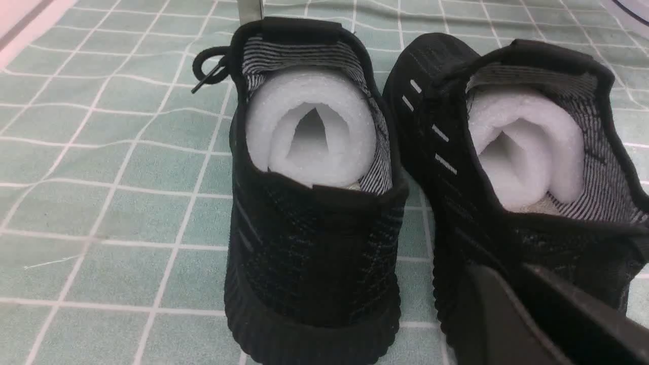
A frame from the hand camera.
Question: Estimate the real-world distance between the rolled white foam sheet at 309,126 and the point at 18,281.
Answer: ~17.9 cm

Question: For this image, is the point at 352,287 less than 30 cm away from the camera? True or false?
Answer: True

Question: Say whether the point at 540,38 is located less than 100 cm from the camera that shot this. True or false?
Answer: True

